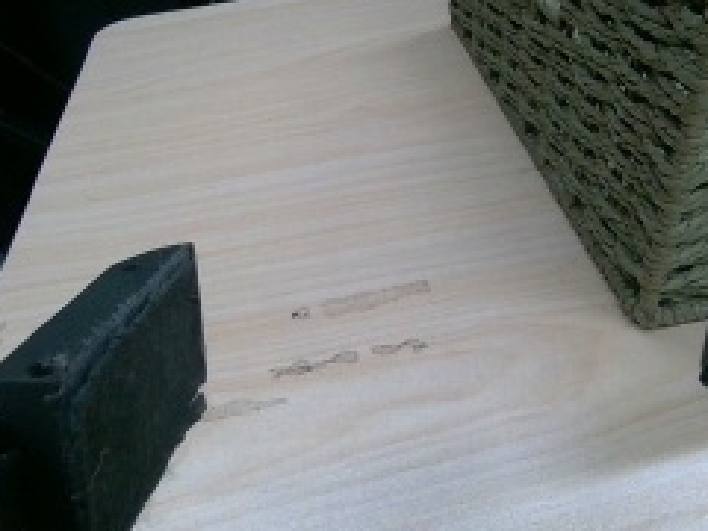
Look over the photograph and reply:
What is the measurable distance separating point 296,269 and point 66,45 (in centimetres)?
88.8

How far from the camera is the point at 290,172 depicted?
0.307 meters

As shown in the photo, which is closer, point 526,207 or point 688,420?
point 688,420

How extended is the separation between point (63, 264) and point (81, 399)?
0.236m

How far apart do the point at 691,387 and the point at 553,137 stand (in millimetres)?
113

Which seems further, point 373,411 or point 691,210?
point 373,411

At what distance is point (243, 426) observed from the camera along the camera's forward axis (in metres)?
0.210

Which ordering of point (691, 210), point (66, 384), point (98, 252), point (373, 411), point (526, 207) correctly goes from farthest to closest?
point (98, 252)
point (526, 207)
point (373, 411)
point (691, 210)
point (66, 384)

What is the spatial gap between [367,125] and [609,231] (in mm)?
149

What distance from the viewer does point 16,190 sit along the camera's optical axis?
3.152 feet

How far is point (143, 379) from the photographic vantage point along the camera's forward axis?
0.268 ft

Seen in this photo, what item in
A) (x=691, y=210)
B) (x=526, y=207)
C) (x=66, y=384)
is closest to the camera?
(x=66, y=384)

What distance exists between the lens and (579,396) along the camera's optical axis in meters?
0.198

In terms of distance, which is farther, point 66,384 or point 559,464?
point 559,464

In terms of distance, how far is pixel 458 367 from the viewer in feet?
0.700

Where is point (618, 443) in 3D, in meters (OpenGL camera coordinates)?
(0.078, -0.052, -0.185)

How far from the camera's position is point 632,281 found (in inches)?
8.12

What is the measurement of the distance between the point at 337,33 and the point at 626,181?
264 mm

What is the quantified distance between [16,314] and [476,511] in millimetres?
195

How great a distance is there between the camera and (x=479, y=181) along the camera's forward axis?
282mm

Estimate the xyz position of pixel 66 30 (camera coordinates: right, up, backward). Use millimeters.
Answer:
(-423, 347, -960)

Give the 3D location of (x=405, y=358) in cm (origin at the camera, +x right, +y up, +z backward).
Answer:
(1.8, -3.2, -21.9)

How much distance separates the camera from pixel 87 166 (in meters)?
0.337
